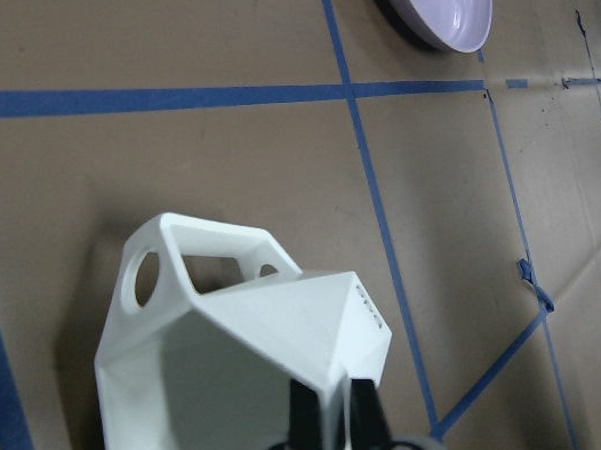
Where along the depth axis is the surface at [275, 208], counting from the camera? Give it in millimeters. Its depth is about 277 mm.
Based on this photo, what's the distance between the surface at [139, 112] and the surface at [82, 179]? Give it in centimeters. I'd say 4 cm.
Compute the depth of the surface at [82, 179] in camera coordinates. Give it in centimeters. It's about 20 cm away.
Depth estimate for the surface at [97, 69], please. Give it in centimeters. Looks like 21 cm.
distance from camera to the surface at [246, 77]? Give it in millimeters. The surface at [246, 77] sits about 274 mm away.
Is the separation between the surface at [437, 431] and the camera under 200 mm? No.
